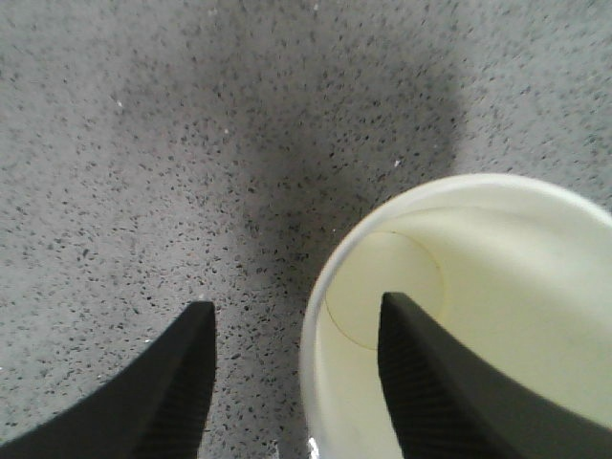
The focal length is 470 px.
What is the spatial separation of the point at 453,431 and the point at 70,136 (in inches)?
8.88

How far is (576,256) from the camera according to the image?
0.412 feet

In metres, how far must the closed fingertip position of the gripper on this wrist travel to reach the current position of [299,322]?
0.12

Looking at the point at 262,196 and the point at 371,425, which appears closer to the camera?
the point at 371,425

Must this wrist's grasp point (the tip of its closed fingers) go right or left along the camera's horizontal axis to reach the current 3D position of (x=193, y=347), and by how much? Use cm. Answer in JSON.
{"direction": "left", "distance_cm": 2.1}

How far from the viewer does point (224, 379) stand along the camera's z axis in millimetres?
233

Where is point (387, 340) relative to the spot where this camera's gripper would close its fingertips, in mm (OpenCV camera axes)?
(21, 2, -7)

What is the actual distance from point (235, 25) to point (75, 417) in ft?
0.70

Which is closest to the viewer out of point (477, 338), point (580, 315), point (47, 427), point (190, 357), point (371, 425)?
point (47, 427)

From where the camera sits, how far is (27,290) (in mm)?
235

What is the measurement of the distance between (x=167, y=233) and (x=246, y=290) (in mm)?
48

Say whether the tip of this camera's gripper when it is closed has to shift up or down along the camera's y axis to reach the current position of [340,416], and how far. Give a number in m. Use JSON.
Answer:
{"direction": "down", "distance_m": 0.031}

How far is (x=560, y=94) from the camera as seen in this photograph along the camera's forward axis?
0.788 feet

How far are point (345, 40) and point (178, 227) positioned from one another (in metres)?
0.13

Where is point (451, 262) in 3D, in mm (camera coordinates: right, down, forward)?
(66, 23, 201)

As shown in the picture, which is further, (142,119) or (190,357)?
(142,119)

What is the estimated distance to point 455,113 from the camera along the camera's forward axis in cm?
23.9

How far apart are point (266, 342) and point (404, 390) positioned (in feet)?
0.46

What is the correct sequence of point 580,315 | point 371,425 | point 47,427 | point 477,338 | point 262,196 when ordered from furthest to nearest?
1. point 262,196
2. point 477,338
3. point 371,425
4. point 580,315
5. point 47,427

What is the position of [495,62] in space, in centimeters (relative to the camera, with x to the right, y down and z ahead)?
(10.0, -7.4, 24.1)

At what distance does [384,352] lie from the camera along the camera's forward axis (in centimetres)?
11.8

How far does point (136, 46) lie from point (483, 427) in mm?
234

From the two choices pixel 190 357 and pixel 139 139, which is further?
pixel 139 139

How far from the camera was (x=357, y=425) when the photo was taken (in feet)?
0.47

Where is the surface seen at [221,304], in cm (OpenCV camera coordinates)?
(-3.7, 4.7, 23.4)

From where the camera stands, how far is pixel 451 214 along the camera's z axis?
0.16 metres

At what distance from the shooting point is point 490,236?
0.493 feet
